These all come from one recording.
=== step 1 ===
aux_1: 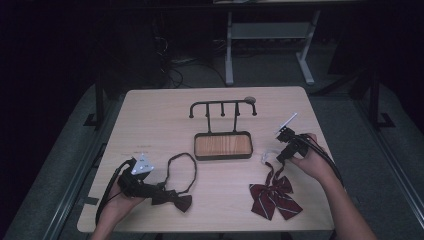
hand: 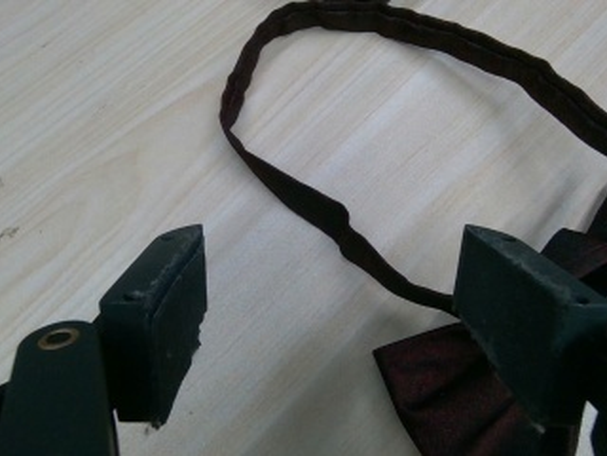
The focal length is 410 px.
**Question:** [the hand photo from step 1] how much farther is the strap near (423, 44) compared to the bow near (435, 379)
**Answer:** 5.3 cm

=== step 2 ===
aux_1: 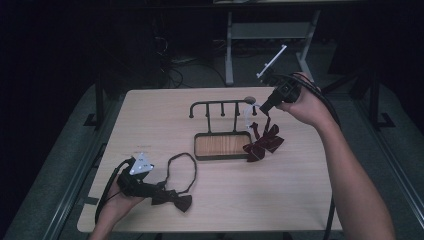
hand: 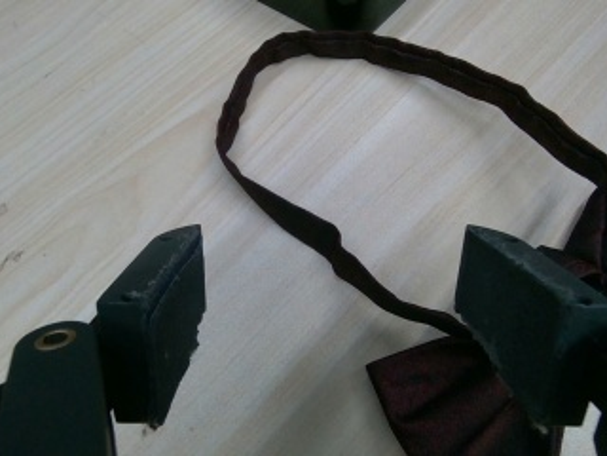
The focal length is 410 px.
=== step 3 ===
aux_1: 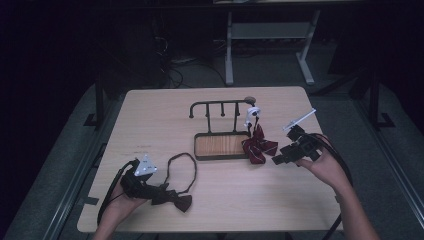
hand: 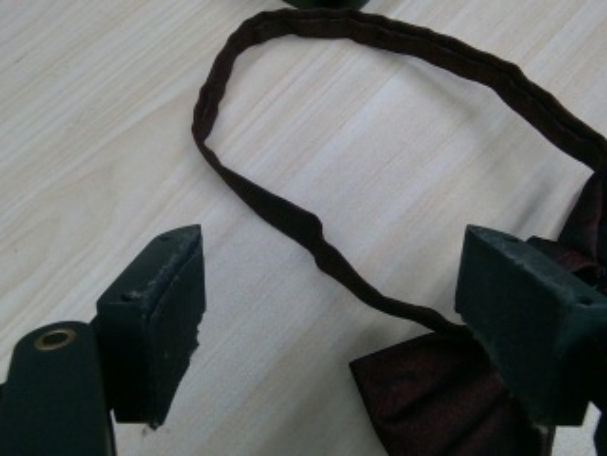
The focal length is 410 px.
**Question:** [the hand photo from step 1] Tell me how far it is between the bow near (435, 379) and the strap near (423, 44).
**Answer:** 13.7 cm

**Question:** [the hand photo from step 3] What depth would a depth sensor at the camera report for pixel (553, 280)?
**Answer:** 7.1 cm

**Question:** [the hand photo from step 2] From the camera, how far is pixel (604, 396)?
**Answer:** 6.7 cm

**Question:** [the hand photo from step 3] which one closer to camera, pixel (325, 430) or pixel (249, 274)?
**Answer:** pixel (325, 430)

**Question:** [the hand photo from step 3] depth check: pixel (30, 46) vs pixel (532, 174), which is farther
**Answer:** pixel (30, 46)

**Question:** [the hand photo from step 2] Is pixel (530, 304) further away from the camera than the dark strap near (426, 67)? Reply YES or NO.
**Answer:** NO

